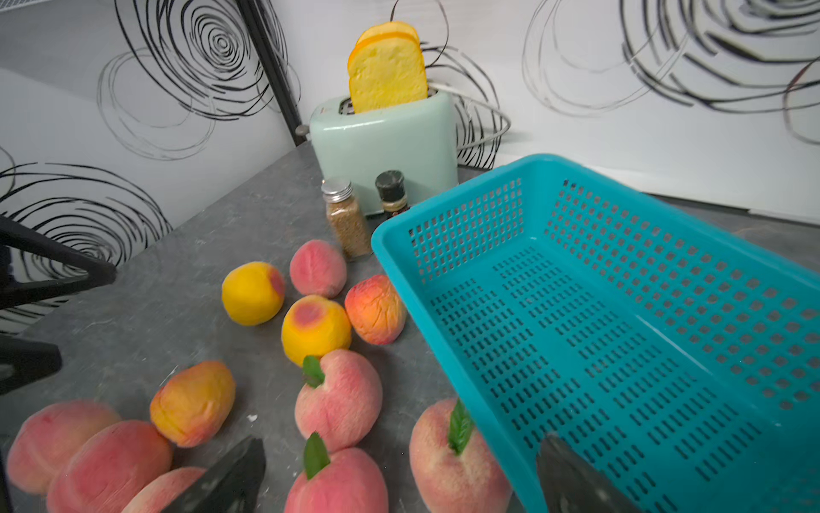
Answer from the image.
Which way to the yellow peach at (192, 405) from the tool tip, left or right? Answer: left
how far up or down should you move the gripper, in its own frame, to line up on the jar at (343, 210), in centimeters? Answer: 3.8 down
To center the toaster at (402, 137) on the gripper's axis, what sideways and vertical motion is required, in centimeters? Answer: 0.2 to the left and 4.4 up
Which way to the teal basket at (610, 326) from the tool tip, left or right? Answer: right
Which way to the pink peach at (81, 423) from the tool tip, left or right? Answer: left
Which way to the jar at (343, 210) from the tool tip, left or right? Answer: left
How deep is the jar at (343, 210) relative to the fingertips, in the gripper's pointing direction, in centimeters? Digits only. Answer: 31.7
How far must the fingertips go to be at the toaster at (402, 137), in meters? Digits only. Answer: 0.387
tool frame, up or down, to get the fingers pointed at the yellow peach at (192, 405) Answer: down
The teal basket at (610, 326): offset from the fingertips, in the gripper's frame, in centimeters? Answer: 22.7 to the right, 11.7 down and 18.6 forward
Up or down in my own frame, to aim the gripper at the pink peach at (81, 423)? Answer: down
